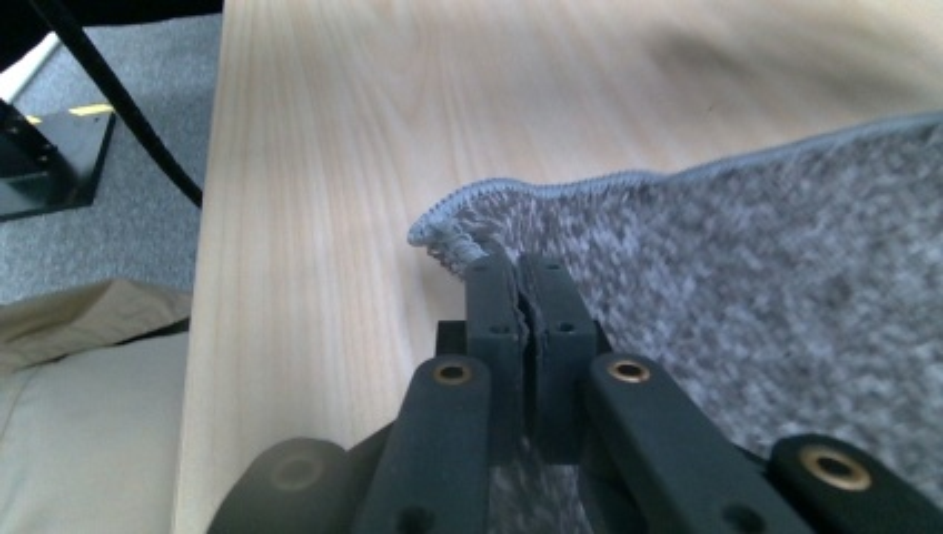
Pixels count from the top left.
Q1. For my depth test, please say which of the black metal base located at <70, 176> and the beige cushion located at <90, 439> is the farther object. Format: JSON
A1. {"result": "black metal base"}

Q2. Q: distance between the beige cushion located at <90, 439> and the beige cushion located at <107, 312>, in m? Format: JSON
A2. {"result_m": 0.097}

